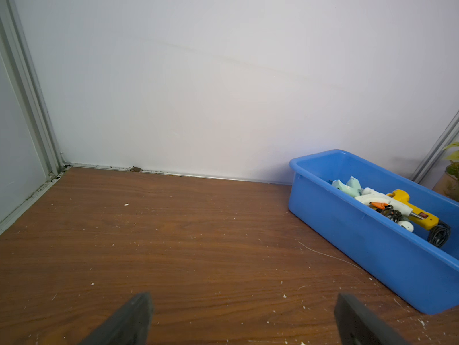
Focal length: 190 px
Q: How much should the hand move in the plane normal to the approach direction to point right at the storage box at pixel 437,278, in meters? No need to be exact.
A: The sideways and vertical offset from the gripper's axis to the storage box at pixel 437,278 is 0.32 meters right and 0.17 meters down.
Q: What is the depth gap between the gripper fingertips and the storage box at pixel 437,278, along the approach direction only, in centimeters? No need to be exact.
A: Approx. 15 centimeters.
